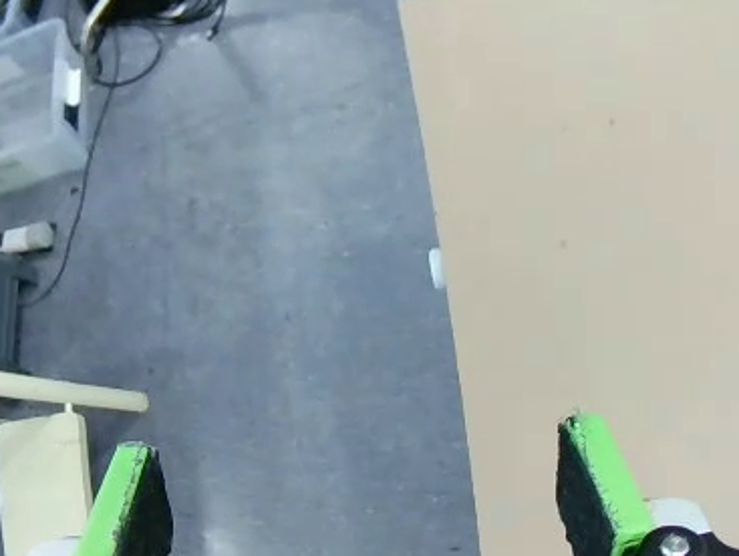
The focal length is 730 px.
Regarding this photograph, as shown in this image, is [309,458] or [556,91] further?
[309,458]

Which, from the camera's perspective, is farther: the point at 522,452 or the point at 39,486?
the point at 39,486

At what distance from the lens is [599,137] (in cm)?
47.0

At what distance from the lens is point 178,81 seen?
66.25 inches

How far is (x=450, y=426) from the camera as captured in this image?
1328mm

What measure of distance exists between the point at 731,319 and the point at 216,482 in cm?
115.7

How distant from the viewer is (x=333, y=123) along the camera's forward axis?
1556 millimetres

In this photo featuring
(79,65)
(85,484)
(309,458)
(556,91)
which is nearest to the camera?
(556,91)

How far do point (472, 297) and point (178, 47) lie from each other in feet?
4.889

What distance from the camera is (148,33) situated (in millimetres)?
1757

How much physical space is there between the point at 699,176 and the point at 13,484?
130.0 cm

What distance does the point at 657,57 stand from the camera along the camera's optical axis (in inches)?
18.81

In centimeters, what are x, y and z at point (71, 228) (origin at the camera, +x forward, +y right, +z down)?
(162.2, -70.2, -11.3)

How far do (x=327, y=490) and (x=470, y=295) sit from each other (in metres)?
0.968

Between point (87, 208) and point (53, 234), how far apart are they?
10.8 cm

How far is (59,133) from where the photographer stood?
1.569m

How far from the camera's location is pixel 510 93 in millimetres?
492

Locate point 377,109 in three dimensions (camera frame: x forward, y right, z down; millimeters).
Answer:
(1547, 19, -362)

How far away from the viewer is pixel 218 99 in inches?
64.61

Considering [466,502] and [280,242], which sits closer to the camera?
[466,502]

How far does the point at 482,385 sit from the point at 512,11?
27.6 centimetres

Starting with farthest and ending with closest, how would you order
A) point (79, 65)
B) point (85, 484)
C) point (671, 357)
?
point (79, 65)
point (85, 484)
point (671, 357)

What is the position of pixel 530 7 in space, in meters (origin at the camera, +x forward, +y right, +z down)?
(0.511, 0.122, -0.201)
